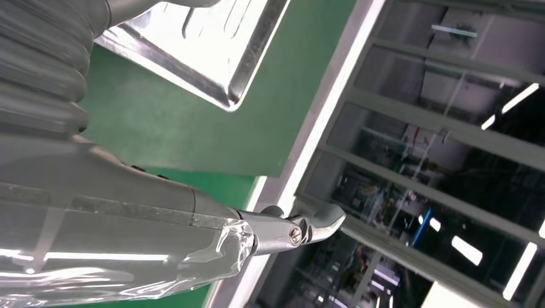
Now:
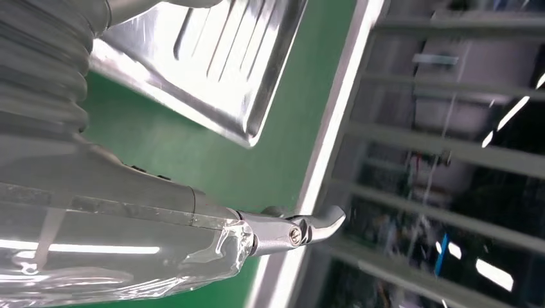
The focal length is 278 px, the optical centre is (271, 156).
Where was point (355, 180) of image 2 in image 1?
[349, 150]
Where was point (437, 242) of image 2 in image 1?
[420, 215]
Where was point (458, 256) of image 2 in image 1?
[437, 230]
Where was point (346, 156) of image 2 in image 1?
[345, 124]
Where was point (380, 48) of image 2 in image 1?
[397, 12]
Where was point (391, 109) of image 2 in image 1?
[398, 80]
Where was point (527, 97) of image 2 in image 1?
[536, 85]
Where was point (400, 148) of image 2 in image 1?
[400, 122]
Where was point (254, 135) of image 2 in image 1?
[236, 101]
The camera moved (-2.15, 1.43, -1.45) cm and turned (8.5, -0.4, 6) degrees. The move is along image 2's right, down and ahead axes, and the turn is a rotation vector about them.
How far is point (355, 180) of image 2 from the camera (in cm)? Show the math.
Same point in image 1: (349, 150)
Lens distortion: small
With the camera's turn undone = (349, 150) rotated by (-8.5, 0.4, -6) degrees = (353, 183)
Parallax in y = 183 − 180 = 3 px, too small to triangulate
Depth by eye ≈ 266.5 cm
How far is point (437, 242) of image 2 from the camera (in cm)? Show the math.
Same point in image 1: (420, 215)
Lens distortion: small
With the camera's turn undone = (420, 215) rotated by (-8.5, 0.4, -6) degrees = (436, 243)
Parallax in x = 436 − 437 = -1 px, too small to triangulate
Depth by eye ≈ 227.9 cm
